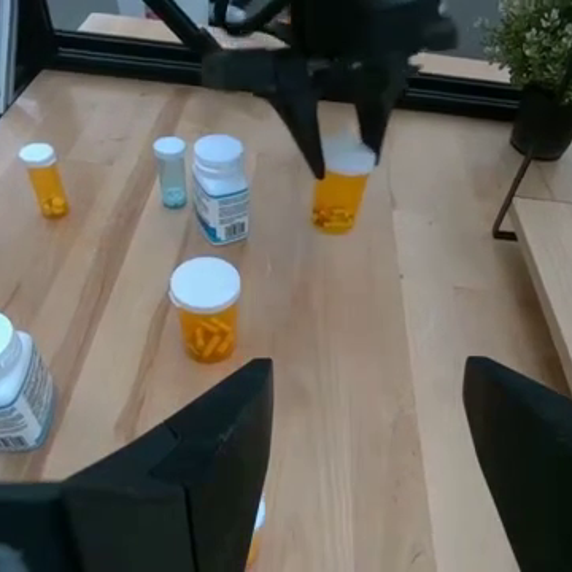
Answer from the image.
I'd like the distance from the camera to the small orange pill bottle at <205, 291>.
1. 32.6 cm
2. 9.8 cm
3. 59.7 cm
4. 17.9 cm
1. 32.6 cm
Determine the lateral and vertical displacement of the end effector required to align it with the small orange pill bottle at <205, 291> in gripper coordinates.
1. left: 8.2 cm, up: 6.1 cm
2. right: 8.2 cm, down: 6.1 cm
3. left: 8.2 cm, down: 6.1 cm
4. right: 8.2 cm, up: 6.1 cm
3. left: 8.2 cm, down: 6.1 cm
